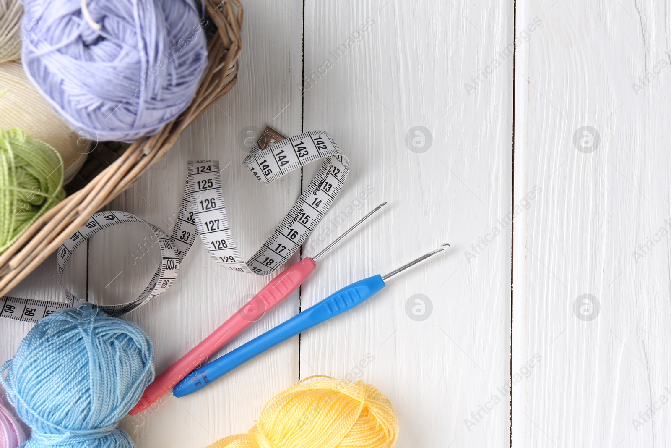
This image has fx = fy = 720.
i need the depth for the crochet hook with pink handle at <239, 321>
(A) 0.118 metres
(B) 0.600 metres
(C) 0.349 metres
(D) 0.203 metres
(C) 0.349 metres
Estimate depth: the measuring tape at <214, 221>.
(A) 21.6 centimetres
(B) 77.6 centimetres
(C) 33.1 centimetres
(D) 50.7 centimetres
(C) 33.1 centimetres
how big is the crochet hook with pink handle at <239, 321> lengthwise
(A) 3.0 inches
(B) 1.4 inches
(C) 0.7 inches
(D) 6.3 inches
(D) 6.3 inches
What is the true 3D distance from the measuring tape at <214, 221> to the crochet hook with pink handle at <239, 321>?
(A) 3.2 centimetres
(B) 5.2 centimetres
(B) 5.2 centimetres
